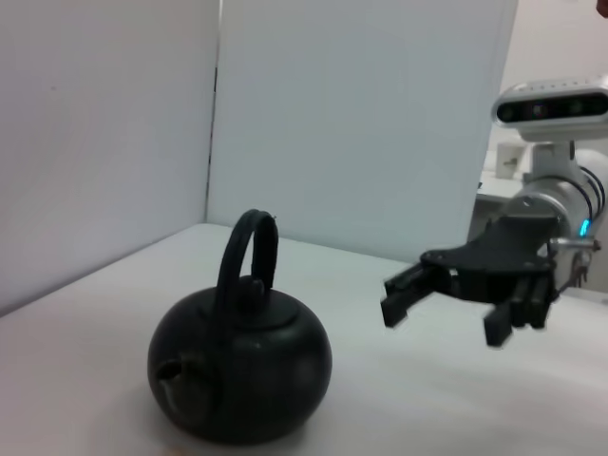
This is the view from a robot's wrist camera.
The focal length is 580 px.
Locate the handle and estimate the distance from the camera (centimeters). It may not be in the frame, in which case answer null.
<265, 249>, 44.3 centimeters
Which is the more faraway one, the spot at <232, 316> or the spot at <48, 16>?
spot at <48, 16>
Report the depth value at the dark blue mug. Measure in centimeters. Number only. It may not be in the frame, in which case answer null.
null
Say the depth of the spot at <369, 60>. Measure in centimeters. Number only.
79.0
Guess how far the teapot is from the lens. Measure in centimeters. Number only. It may not be in the frame, in which case answer null.
37.5
